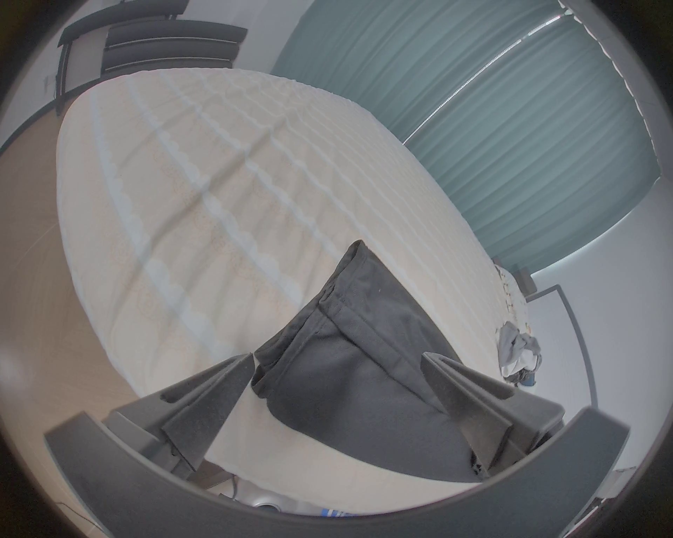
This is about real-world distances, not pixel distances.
What's the as-the-crow-flies distance from the point at (450, 173) to the point at (230, 237)? Answer: Approximately 1664 mm.
Let me know the depth of the point at (450, 173). Answer: It's about 1221 mm away.
Say the depth of the point at (466, 214). Answer: Depth: 1333 mm.
Could you check which is nearer to the camera, the point at (191, 389) or the point at (168, 257)? Answer: Going with the point at (191, 389).
Guess how far the point at (225, 356) is from the lens. Answer: Roughly 109 mm.
What's the distance to the point at (230, 237) from the camera position? Answer: Looks like 149 mm.
Checking: how far is the point at (211, 263) from my camera right now? Answer: The point at (211, 263) sits about 130 mm away.
